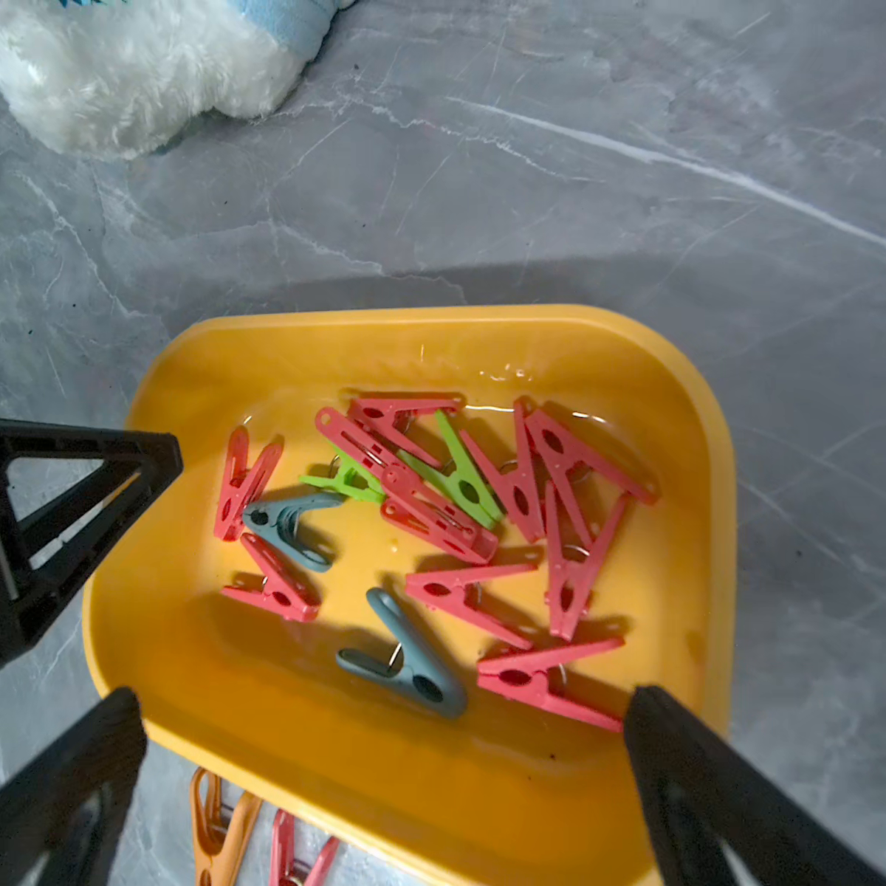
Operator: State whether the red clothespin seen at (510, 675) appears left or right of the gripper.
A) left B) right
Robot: B
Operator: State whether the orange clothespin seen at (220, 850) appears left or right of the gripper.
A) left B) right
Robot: A
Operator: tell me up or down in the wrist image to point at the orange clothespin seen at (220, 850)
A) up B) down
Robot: B
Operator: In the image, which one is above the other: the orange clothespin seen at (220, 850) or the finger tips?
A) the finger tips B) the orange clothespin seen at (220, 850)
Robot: A
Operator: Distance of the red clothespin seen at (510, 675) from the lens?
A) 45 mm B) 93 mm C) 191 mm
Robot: C
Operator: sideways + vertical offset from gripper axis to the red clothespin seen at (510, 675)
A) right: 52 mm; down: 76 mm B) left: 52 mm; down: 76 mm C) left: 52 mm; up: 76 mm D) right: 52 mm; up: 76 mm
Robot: A
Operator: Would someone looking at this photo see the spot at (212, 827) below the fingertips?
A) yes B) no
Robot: A
